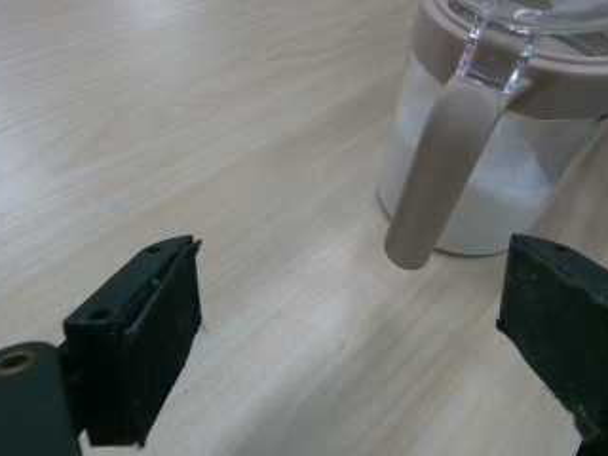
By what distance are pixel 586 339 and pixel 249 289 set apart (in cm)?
12.3

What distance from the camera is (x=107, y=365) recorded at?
65 millimetres

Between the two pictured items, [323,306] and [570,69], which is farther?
[323,306]

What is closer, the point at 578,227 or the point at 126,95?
the point at 578,227

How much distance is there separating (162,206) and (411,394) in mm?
136

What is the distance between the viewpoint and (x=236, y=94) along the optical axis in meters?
0.263

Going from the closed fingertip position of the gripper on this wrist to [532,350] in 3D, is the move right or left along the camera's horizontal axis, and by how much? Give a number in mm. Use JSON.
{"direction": "right", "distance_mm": 35}

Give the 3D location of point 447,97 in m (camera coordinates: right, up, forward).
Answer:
(0.040, 0.036, 0.114)

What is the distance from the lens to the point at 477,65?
0.112 metres

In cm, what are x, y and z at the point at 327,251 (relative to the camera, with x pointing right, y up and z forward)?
(1.1, -1.1, 18.5)

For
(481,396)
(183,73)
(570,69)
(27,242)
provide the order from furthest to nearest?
(183,73), (27,242), (481,396), (570,69)

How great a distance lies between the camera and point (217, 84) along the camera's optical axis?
268 millimetres

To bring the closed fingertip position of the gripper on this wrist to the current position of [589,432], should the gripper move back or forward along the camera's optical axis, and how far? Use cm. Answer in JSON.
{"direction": "back", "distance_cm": 4.2}

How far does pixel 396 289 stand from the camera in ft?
0.572

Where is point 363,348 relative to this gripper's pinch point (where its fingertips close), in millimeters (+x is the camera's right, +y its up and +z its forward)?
(9, -38, 43)

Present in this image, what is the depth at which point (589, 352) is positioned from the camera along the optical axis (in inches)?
2.75

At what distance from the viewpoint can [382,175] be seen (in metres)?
0.200

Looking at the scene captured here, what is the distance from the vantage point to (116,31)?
0.305 metres

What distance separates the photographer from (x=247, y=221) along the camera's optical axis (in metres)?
0.194

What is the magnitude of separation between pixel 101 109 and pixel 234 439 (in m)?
0.200

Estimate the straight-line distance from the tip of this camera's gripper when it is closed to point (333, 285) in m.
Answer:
0.063

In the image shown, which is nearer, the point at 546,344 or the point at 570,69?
the point at 546,344

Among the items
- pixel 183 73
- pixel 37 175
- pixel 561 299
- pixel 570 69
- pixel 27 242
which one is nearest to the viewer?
pixel 561 299

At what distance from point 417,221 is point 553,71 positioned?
0.192 ft

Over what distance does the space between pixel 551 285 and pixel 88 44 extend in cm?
32.1

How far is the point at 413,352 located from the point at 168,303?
10.7 cm

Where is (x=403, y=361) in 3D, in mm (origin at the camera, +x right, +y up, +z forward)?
(38, -50, 154)
